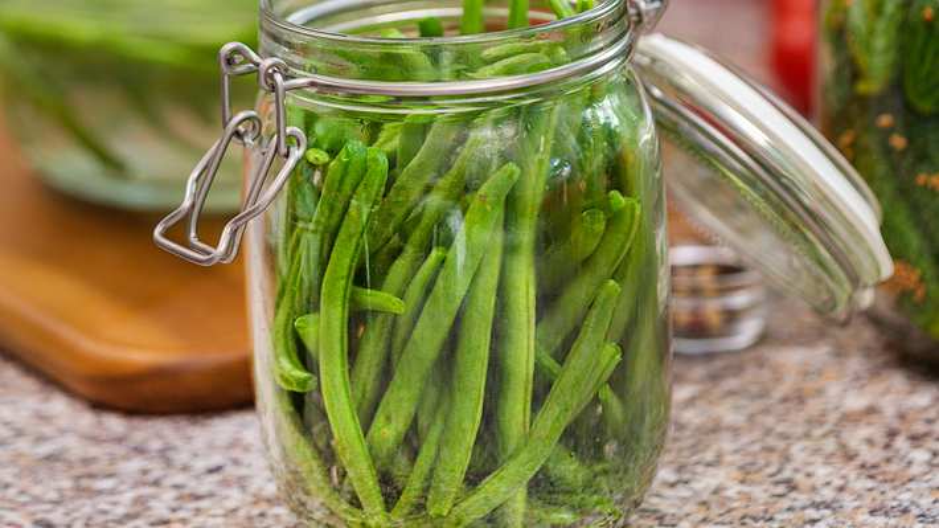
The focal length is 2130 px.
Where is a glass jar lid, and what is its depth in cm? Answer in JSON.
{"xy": [765, 180], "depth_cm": 61.0}
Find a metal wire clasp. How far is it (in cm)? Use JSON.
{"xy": [214, 156], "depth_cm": 55.9}
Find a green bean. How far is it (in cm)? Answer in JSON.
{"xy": [340, 339], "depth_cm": 57.1}
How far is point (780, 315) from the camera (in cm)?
79.5
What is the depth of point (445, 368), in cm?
56.7
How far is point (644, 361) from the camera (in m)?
0.602
